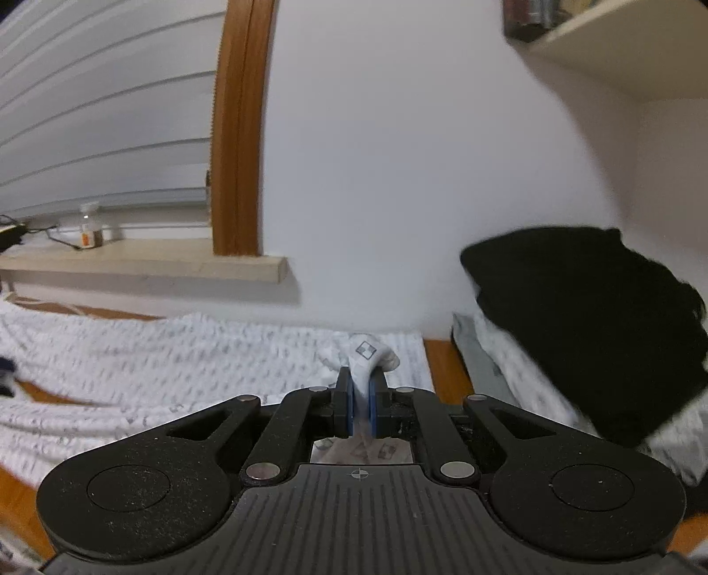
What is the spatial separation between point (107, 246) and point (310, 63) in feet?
1.555

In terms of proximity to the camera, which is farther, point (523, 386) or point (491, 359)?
point (491, 359)

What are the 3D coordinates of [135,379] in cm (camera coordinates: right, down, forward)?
(-26.9, 9.8, 31.5)

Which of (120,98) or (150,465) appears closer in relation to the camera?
(150,465)

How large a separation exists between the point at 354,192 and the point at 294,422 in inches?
15.16

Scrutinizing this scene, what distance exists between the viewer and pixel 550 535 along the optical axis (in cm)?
3.6

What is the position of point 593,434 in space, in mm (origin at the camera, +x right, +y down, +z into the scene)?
(191, 114, 208)

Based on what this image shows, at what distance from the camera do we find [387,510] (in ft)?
0.156

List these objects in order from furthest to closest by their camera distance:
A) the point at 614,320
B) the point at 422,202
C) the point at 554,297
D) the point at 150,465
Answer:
the point at 422,202
the point at 554,297
the point at 614,320
the point at 150,465

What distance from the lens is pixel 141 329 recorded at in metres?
0.412

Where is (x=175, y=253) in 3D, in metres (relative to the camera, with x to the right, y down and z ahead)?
(-0.284, -0.065, 0.439)

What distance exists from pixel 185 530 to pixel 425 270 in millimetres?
446

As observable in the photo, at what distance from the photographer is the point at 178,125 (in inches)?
17.31

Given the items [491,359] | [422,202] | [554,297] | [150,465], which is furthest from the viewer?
[422,202]

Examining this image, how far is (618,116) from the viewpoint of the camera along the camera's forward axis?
367 millimetres

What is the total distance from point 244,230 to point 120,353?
24.3 cm

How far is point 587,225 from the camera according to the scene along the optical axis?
438mm

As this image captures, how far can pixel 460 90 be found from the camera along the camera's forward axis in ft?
1.225

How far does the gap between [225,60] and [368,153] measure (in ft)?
0.811

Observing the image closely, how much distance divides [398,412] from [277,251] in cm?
38.9

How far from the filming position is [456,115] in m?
0.387

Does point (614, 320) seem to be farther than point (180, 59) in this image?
No

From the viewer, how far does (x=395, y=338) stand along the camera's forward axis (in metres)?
0.461
